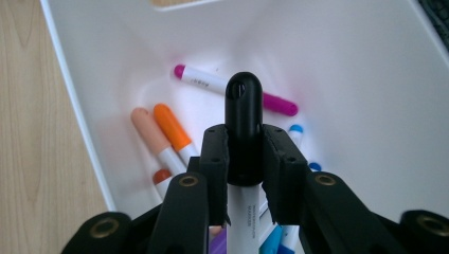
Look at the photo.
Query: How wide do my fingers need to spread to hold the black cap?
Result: about 0.015 m
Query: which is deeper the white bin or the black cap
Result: the white bin
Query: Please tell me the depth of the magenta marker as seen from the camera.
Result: about 0.244 m
